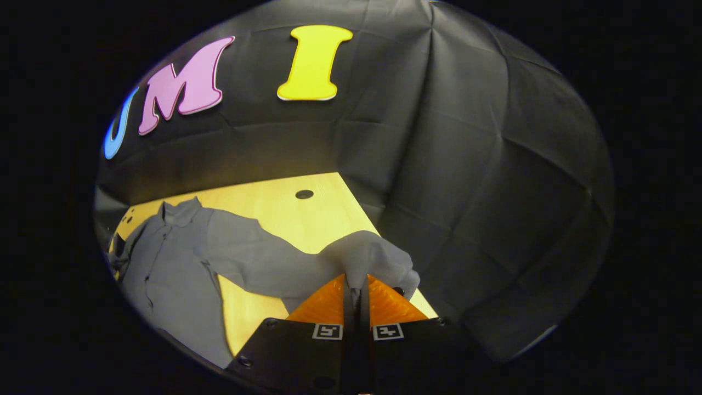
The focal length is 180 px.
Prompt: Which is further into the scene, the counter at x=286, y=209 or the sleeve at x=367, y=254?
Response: counter

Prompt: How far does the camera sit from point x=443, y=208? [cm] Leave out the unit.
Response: 47.6

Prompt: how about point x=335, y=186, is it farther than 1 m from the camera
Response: nope

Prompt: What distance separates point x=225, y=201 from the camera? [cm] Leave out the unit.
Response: 40.9

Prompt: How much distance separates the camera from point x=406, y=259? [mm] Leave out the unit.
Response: 156

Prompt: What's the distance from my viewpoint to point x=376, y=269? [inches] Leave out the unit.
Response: 5.9

